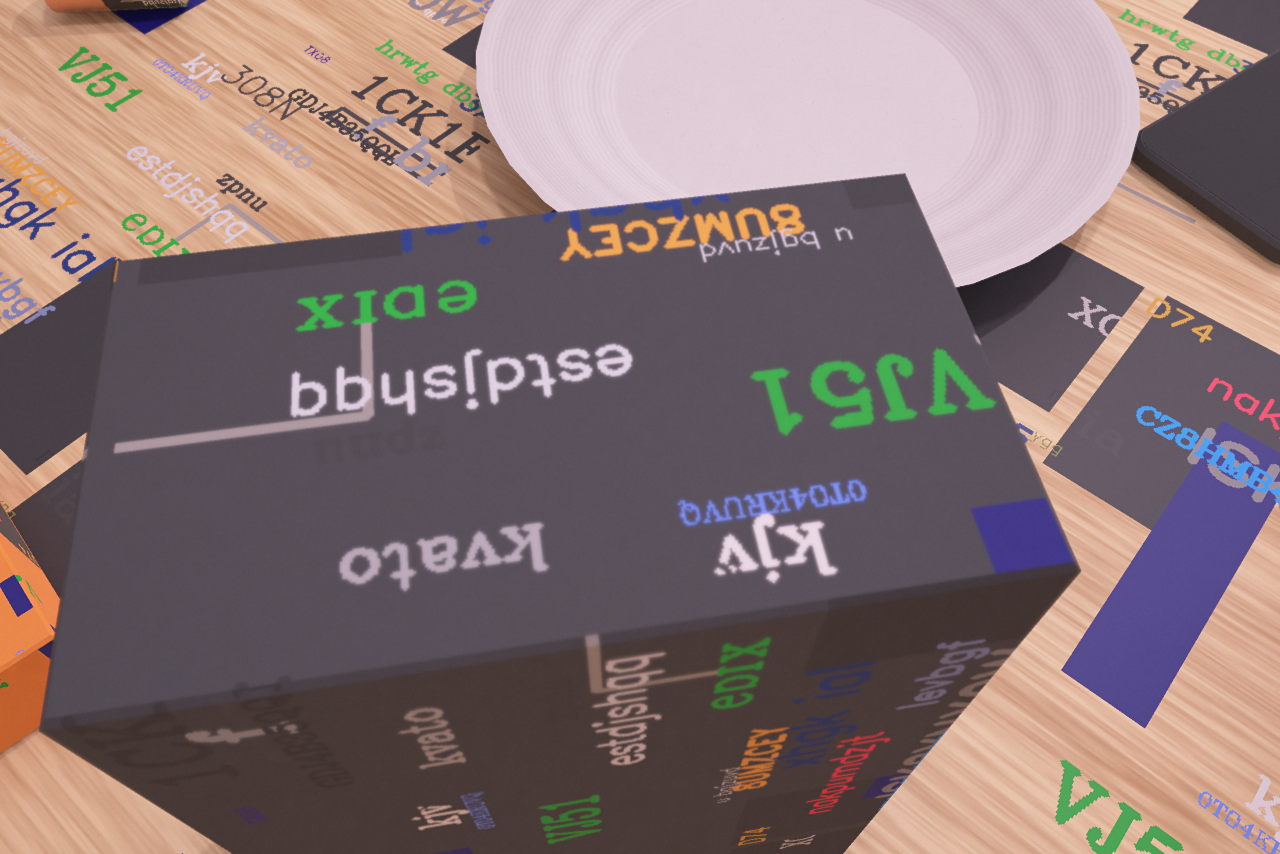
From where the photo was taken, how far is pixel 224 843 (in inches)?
5.27

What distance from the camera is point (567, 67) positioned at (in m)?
0.38

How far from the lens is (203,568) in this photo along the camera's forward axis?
102mm

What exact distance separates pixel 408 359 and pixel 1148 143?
13.17 inches

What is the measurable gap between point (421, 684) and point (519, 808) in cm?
5.3

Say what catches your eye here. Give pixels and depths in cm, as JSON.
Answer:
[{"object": "plate", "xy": [821, 106], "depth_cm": 37.8}]

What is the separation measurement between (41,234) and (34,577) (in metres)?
0.14

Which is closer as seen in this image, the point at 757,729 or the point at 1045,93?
the point at 757,729

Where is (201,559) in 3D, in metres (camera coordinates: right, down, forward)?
(-0.044, 0.013, 0.102)

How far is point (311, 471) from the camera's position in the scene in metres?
0.11

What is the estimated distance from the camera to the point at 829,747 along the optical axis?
0.14 metres

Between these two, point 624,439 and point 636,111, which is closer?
point 624,439

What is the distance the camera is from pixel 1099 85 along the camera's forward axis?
14.28 inches

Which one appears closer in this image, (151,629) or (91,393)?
(151,629)

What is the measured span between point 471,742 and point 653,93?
0.31 m

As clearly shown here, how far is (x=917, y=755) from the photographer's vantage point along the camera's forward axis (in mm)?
156

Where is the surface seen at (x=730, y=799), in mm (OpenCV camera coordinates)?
(14, 58, 160)

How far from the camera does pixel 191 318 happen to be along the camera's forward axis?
0.12 meters
